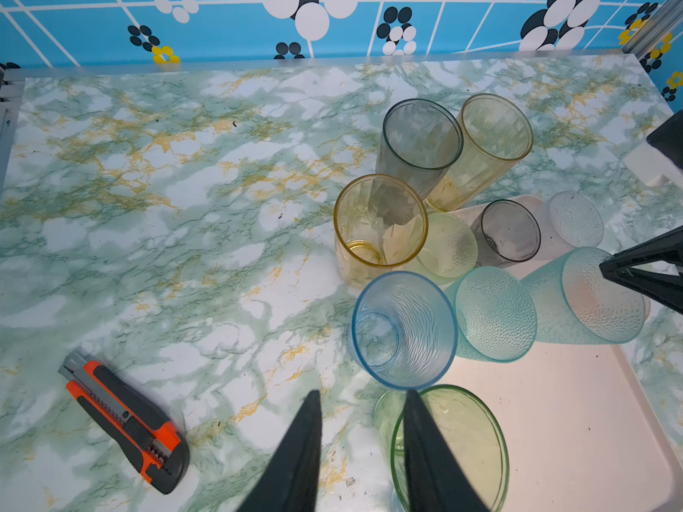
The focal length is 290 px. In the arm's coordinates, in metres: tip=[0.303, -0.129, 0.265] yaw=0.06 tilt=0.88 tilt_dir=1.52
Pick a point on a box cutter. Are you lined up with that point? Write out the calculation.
Box cutter: pixel (147, 435)
Spot straight below the gripper: (325, 382)
Gap right in the picture ≈ -0.167 m
Gap up in the picture ≈ -0.040 m
Picture right, in the arm's axes = (cos(yaw), sin(yaw)) = (cos(0.06), sin(0.06)) = (0.998, 0.060)
Picture up, in the arm's axes = (-sin(yaw), cos(yaw)) = (-0.060, 0.998)
Move = gap right · picture right + gap up · picture up = -0.167 · (0.998, 0.060) + (-0.040) · (-0.060, 0.998) = (-0.164, -0.050) m
New position = tip + move = (0.303, -0.129) + (-0.164, -0.050) = (0.139, -0.179) m
Distance to move = √((-0.164)² + (-0.050)²) = 0.171 m
Lined up (within 0.02 m)? 0.171 ≥ 0.02, so no
